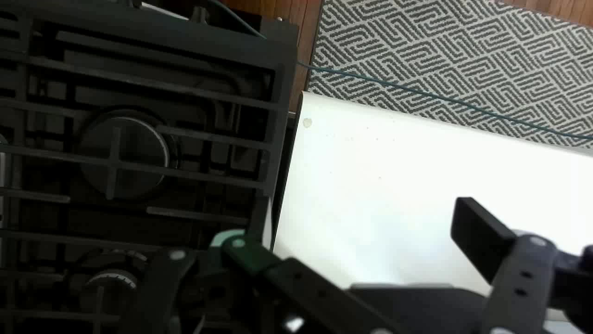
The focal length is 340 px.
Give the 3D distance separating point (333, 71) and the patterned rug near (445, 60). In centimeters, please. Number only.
38.5

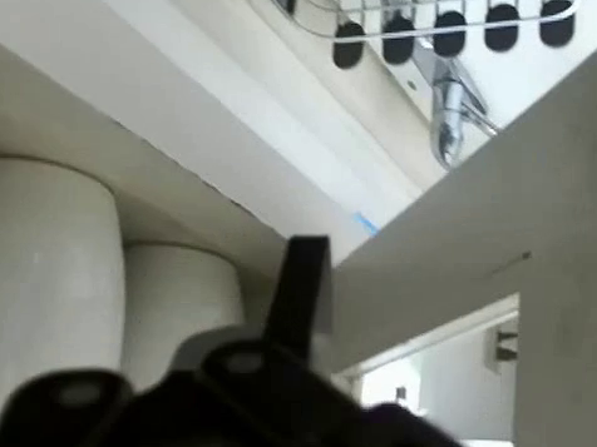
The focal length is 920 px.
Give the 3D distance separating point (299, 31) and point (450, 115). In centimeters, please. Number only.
28.6

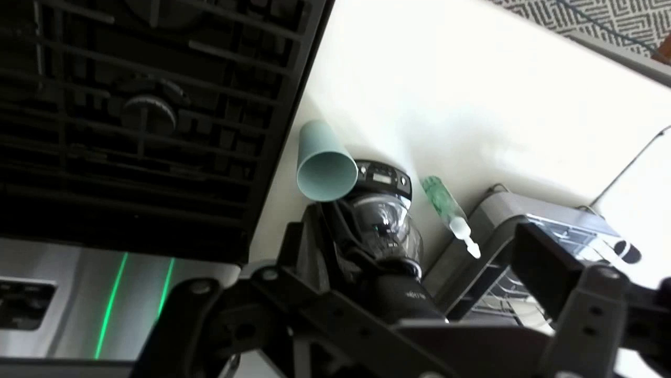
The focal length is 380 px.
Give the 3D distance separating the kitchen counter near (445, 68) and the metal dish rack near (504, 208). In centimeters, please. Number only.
27.1

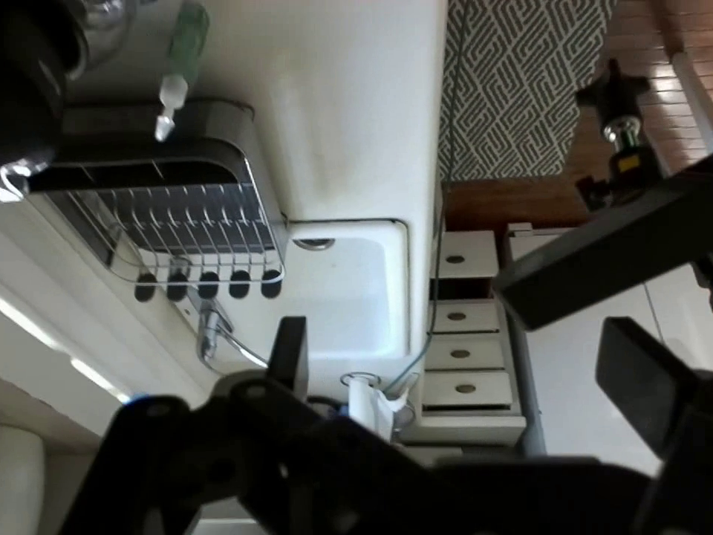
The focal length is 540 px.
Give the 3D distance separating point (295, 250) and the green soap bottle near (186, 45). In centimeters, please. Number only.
51.6

